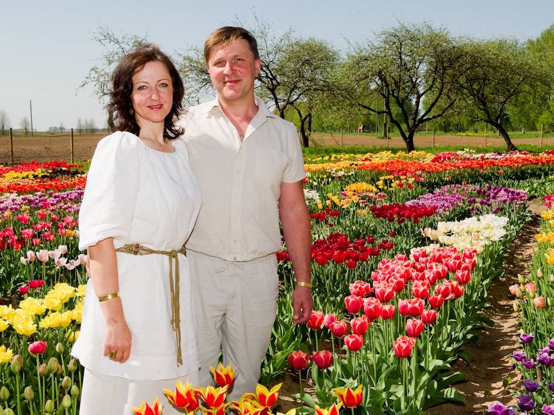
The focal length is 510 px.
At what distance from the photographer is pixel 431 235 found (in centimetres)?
471

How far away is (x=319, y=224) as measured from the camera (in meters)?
6.86

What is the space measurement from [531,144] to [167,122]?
121 ft

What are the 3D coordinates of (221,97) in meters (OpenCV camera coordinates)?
(-0.27, -0.53, 2.47)

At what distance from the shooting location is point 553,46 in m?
40.7

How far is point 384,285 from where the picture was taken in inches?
109

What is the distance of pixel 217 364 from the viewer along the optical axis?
243cm

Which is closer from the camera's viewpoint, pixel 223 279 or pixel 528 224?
pixel 223 279

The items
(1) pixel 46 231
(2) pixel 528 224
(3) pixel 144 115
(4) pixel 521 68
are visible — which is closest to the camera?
(3) pixel 144 115

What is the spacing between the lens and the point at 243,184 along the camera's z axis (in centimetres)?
238

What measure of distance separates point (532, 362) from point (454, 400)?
587mm

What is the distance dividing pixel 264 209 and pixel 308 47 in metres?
26.8

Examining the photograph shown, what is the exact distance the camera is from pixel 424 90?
87.5 feet

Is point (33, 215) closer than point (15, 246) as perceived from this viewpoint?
No

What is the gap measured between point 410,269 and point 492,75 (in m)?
23.9

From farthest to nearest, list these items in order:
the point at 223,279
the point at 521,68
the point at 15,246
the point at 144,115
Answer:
the point at 521,68 > the point at 15,246 > the point at 223,279 > the point at 144,115

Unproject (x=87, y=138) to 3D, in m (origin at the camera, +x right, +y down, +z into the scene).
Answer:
(-20.16, -7.38, 53.99)

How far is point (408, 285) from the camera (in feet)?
11.2

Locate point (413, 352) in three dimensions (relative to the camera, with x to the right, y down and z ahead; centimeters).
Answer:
(71, 76, 268)

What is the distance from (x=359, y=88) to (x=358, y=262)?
2309cm

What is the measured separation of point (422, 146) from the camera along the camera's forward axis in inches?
1456

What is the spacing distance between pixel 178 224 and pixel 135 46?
717 millimetres

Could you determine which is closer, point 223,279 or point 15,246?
point 223,279
